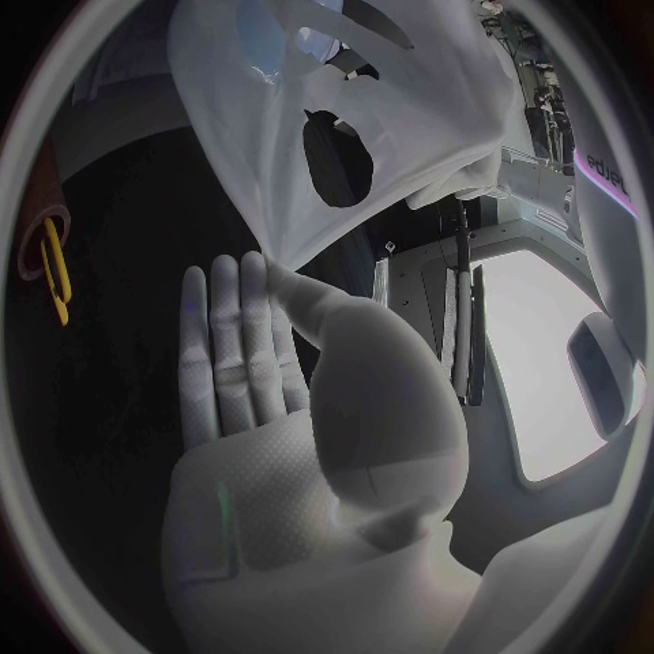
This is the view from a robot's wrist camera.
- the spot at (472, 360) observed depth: 0.42 meters
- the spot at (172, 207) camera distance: 0.45 meters
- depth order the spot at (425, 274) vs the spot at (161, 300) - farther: The spot at (425, 274)
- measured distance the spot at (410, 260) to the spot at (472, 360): 2.72 meters
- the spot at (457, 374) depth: 0.43 meters
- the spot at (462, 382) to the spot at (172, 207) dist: 1.00 meters
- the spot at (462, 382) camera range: 0.41 meters
